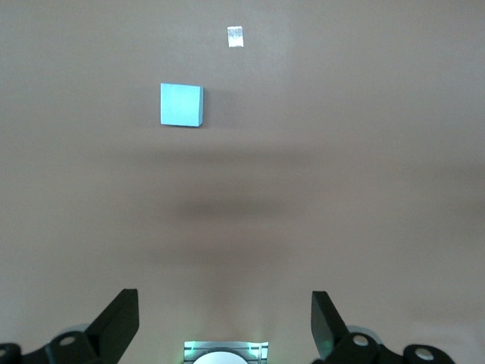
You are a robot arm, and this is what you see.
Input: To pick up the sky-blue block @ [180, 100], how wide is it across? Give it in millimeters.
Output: 64 millimeters
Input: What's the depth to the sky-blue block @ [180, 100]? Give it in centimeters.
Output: 45.5 centimeters
